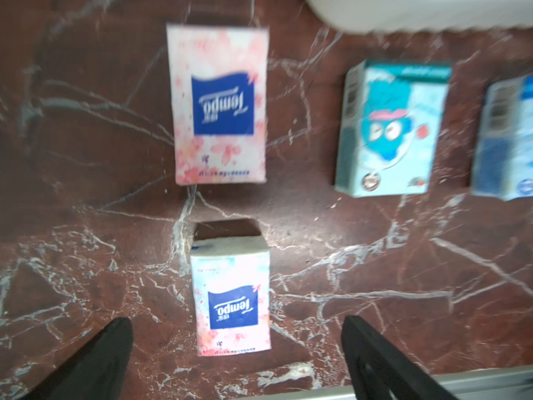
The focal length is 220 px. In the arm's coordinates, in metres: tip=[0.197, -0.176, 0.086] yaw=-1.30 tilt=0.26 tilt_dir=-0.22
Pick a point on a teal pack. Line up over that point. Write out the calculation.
Teal pack: at (393, 95)
Spot straight below the gripper: (227, 265)
Gap right in the image ≈ 0.096 m
Gap up in the image ≈ 0.094 m
Image right, in the arm's axes = (cos(yaw), sin(yaw)) = (cos(-1.30), sin(-1.30)) = (0.267, -0.964)
Image up, in the arm's axes = (-sin(yaw), cos(yaw)) = (0.964, 0.267)
Move = gap right × image right + gap up × image up = 0.096 × (0.267, -0.964) + 0.094 × (0.964, 0.267) = (0.116, -0.067) m
New position = tip + move = (0.197, -0.176) + (0.116, -0.067) = (0.313, -0.243) m
Distance to move = √(0.116² + (-0.067)²) = 0.134 m
Already lined up (within 0.02 m)? 0.134 ≥ 0.02, so no
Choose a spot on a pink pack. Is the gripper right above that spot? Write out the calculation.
Pink pack: at (218, 59)
Spot straight below the gripper: (227, 265)
Gap right in the image ≈ -0.003 m
Gap up in the image ≈ 0.109 m
Image right, in the arm's axes = (cos(yaw), sin(yaw)) = (cos(-1.30), sin(-1.30)) = (0.267, -0.964)
Image up, in the arm's axes = (-sin(yaw), cos(yaw)) = (0.964, 0.267)
Move = gap right × image right + gap up × image up = -0.003 × (0.267, -0.964) + 0.109 × (0.964, 0.267) = (0.104, 0.032) m
New position = tip + move = (0.197, -0.176) + (0.104, 0.032) = (0.301, -0.144) m
Distance to move = √(0.104² + 0.032²) = 0.109 m
Lined up (within 0.02 m)? 0.109 ≥ 0.02, so no
